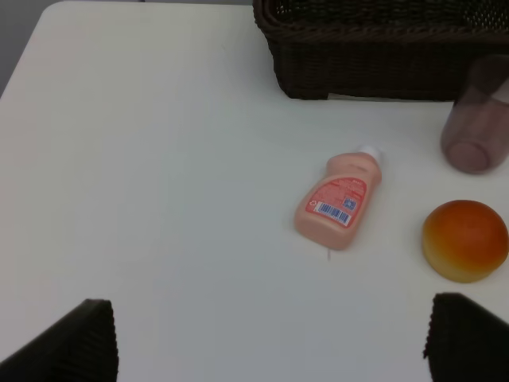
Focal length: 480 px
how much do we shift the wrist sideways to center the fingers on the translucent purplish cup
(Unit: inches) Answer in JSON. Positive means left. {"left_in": -7.8}
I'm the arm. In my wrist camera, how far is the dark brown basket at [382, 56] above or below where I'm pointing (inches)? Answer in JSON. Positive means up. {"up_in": 0.5}
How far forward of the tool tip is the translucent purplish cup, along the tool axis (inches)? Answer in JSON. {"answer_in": 12.8}
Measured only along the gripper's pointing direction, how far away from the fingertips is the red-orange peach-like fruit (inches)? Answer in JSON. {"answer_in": 9.7}
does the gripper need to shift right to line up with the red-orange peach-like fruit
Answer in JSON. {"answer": true}
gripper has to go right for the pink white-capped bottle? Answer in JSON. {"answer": true}
